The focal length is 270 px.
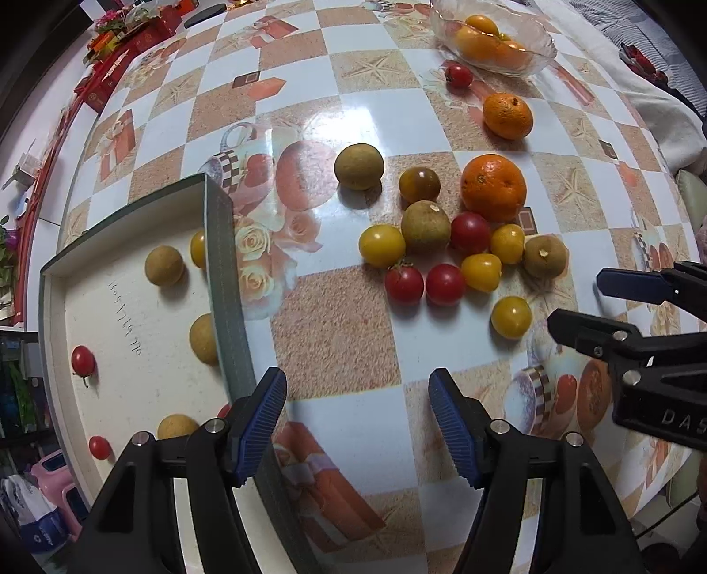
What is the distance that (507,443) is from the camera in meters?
0.062

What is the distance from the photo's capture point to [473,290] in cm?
14.0

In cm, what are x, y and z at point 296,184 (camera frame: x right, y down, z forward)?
(-3.6, -7.0, 15.0)

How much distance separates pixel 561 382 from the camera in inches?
5.16

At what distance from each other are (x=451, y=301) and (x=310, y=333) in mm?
74

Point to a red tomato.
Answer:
[458,75]

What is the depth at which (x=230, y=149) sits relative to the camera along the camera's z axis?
0.513 ft

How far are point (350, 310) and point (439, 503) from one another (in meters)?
0.131

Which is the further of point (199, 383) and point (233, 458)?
point (199, 383)

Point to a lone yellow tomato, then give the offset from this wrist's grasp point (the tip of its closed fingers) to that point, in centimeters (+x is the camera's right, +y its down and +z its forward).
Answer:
(511, 316), offset (7.8, -2.7, -0.9)

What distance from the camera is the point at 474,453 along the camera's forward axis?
0.062m

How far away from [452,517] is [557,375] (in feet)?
0.368

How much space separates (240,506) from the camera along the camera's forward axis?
0.126 meters

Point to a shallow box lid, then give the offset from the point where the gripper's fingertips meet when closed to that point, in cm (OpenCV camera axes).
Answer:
(224, 282), offset (-6.6, -4.4, -0.6)

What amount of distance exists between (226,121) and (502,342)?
0.805 feet

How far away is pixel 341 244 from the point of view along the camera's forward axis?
0.477 feet

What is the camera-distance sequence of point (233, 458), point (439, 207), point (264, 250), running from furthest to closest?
point (264, 250), point (439, 207), point (233, 458)

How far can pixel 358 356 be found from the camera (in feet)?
0.456

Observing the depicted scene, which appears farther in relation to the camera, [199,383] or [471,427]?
[199,383]

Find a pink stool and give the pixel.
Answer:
(54, 472)

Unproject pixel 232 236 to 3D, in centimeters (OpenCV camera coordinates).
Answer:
(-7.2, -3.8, 14.6)
